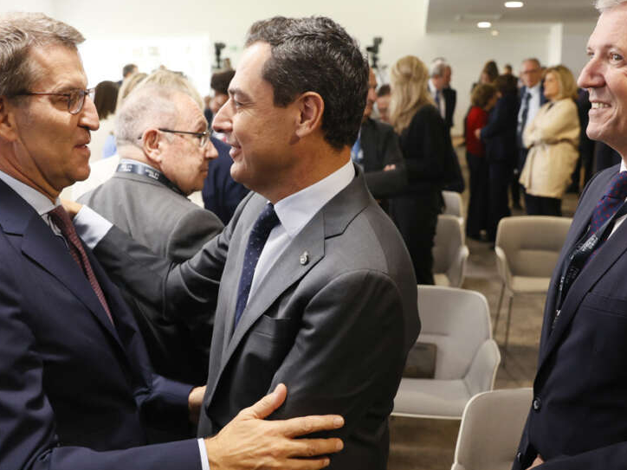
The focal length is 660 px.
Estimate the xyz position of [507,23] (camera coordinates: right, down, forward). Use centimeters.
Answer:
(396, -432, 1351)

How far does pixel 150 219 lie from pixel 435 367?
1.70 metres

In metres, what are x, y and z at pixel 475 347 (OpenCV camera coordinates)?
(0.74, 0.52, 3.00)

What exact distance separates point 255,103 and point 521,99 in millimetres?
7549

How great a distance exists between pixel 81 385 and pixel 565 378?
0.93 meters

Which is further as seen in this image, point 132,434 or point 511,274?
point 511,274

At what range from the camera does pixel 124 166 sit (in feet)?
6.88

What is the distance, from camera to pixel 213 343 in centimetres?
147

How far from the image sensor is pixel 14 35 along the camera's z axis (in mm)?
1235

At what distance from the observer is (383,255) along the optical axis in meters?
1.17

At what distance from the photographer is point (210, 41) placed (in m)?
16.0

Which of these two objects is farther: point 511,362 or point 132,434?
point 511,362

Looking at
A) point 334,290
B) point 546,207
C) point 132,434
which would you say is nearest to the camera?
point 334,290

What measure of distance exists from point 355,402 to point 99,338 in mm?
503

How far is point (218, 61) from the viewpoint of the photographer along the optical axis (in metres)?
11.3

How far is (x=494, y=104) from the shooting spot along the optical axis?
8127 millimetres

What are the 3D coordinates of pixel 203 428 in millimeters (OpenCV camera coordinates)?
(-237, 415, 1403)

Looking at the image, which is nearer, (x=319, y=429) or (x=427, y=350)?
(x=319, y=429)

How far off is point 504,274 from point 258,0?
12783mm

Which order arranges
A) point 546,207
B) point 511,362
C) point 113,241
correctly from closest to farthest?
point 113,241 → point 511,362 → point 546,207

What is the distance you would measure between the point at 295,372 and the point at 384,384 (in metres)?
0.18

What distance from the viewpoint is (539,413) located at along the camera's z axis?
138 centimetres

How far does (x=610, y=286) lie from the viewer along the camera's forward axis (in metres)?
1.19
